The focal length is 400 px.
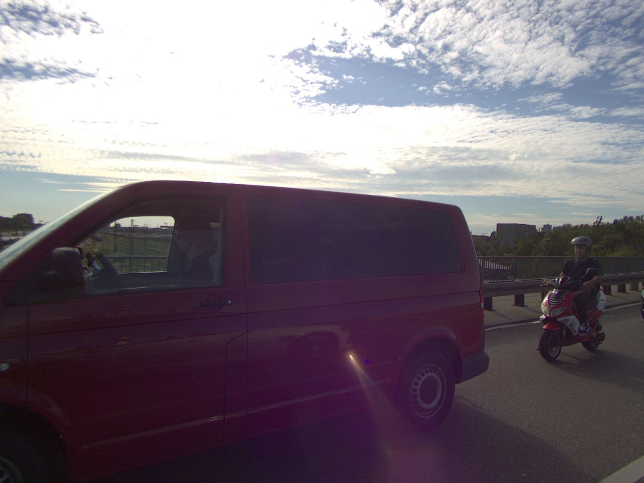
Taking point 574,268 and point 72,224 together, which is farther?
point 574,268

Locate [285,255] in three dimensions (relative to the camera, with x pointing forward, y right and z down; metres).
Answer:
(4.52, -0.41, 0.15)

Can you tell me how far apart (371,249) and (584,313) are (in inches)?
174

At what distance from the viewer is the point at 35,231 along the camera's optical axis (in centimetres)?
202

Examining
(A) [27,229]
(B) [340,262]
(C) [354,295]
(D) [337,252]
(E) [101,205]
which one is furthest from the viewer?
(D) [337,252]

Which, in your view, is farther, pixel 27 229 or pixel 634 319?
pixel 634 319

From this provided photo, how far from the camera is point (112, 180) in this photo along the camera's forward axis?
235 centimetres

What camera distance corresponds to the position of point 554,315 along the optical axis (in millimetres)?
5615

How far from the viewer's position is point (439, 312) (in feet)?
11.2

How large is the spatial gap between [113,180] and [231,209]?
2.45ft

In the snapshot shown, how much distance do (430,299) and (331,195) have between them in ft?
3.97

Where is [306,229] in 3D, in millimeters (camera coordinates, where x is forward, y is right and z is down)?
(4694, -181, -139)

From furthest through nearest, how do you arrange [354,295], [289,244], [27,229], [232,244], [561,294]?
[561,294] → [289,244] → [354,295] → [232,244] → [27,229]

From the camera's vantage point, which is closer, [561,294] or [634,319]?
[561,294]

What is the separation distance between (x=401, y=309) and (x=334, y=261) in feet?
3.26

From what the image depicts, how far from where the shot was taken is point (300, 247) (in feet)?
14.8

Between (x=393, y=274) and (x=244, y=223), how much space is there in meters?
1.30

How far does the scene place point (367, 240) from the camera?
3284 millimetres

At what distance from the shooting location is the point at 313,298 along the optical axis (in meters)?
2.76

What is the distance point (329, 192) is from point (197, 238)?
104 centimetres

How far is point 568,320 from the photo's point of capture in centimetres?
563

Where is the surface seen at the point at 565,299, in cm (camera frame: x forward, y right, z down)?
(565, 341, 79)

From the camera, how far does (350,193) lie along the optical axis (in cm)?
318
